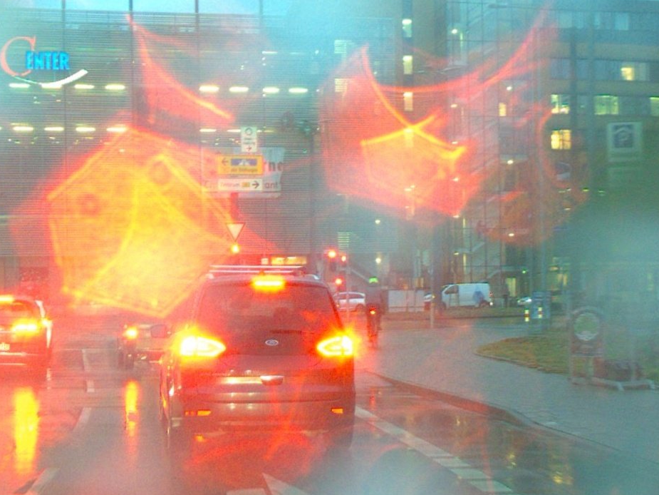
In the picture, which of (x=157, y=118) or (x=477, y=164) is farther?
(x=157, y=118)

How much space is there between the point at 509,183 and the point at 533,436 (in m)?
3.63

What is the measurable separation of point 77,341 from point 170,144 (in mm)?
18336

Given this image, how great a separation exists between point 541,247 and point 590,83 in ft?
7.97

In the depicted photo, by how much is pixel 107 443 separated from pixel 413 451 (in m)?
2.79

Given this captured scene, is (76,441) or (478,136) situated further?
(478,136)

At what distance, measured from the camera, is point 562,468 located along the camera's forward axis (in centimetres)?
1698

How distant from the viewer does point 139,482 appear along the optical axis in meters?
10.1

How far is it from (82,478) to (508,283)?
8.80 metres

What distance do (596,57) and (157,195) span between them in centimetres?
2359

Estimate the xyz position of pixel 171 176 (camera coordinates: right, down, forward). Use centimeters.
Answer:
(-551, -234, 4027)

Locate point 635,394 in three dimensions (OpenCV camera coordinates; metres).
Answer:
(4.51, 2.07, 16.90)

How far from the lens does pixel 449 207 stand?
1750 cm

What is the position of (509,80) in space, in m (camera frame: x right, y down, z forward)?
(2.66, -2.36, 17.18)

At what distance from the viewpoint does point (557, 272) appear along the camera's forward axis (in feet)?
56.5

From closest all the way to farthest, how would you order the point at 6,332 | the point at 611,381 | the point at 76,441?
1. the point at 76,441
2. the point at 611,381
3. the point at 6,332

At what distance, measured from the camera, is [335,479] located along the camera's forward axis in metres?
10.5

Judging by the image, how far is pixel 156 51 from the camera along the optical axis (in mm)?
39659

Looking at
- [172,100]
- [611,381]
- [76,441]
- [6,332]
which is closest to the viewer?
[76,441]

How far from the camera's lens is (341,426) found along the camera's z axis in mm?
10548

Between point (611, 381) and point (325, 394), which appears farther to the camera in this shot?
point (611, 381)

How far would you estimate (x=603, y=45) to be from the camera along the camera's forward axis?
55.6 feet

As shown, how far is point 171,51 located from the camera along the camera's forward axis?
39769 millimetres
